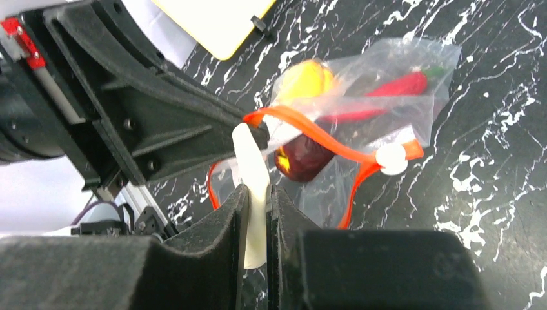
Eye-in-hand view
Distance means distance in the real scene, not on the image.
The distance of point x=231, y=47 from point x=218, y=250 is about 49 cm.
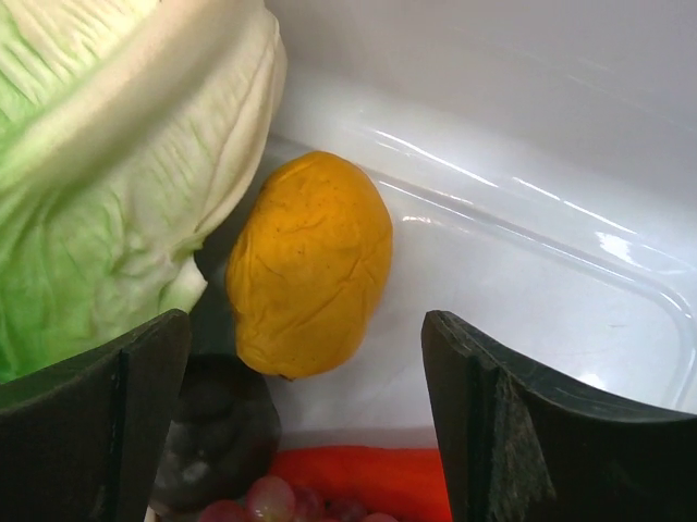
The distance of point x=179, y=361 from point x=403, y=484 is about 11 cm.
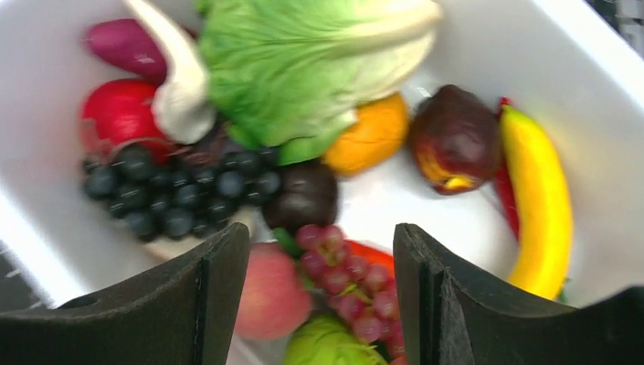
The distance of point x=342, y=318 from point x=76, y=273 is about 17 cm.
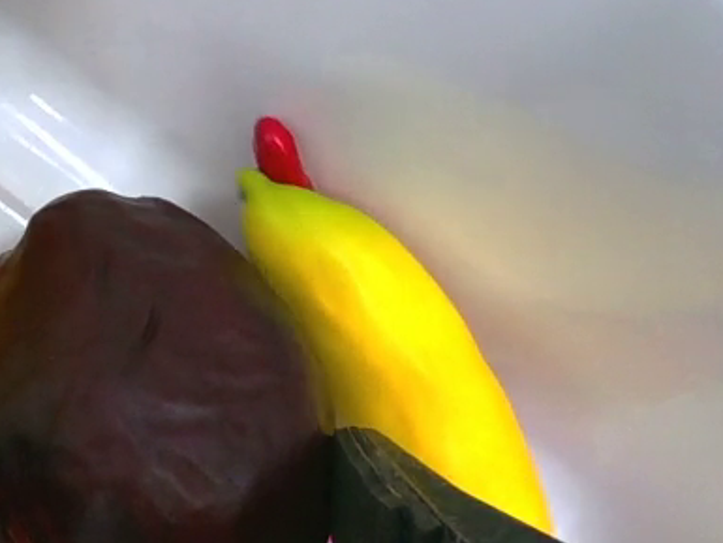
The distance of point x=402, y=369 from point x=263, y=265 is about 3 cm.
